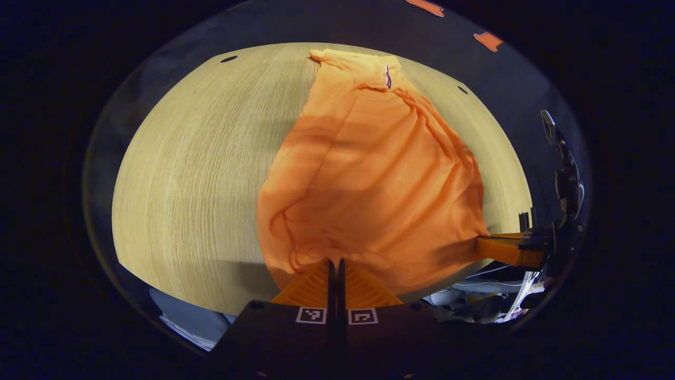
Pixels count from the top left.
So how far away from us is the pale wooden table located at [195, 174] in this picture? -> It's 15.1 cm away.
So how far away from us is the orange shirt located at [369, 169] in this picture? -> It's 18.5 cm away.
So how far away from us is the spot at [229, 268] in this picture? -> It's 13.2 cm away.
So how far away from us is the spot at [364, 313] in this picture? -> It's 6.1 cm away.
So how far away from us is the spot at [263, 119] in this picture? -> It's 19.0 cm away.
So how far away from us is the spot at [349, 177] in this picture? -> It's 17.7 cm away.
